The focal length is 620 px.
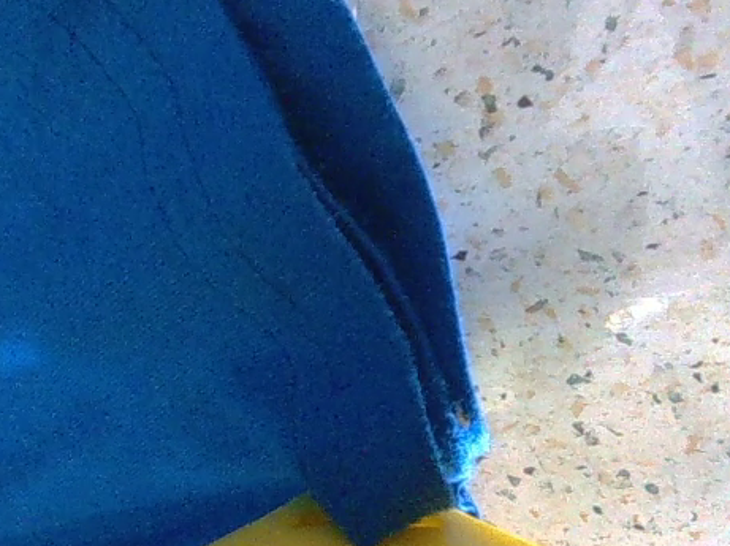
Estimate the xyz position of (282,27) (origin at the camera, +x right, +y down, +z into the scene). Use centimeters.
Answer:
(-1.0, -3.0, 7.6)

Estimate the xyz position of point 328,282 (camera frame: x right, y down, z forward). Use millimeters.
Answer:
(-5, 1, 83)

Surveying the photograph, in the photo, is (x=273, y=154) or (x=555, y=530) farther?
(x=555, y=530)

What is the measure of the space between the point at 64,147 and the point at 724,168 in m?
0.087

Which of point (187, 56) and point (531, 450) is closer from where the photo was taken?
point (187, 56)

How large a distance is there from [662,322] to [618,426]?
19 mm

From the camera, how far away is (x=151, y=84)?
8.0cm

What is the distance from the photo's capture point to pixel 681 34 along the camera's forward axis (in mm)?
73

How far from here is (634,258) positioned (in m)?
0.085

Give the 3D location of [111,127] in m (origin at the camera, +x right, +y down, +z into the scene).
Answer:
(-0.034, -0.020, 0.083)

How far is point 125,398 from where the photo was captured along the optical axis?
9.9cm

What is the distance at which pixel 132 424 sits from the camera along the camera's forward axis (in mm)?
101

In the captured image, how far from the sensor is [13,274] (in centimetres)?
9.4

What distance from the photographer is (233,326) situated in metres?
0.091

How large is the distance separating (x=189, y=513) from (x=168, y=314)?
3.8 cm

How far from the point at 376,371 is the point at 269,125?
0.035 metres

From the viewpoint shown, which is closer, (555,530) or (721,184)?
(721,184)

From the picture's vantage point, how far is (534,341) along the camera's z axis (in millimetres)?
92

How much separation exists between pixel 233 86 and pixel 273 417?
0.048m

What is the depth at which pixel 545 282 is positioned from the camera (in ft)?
0.288

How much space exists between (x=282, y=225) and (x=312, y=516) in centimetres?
3.8
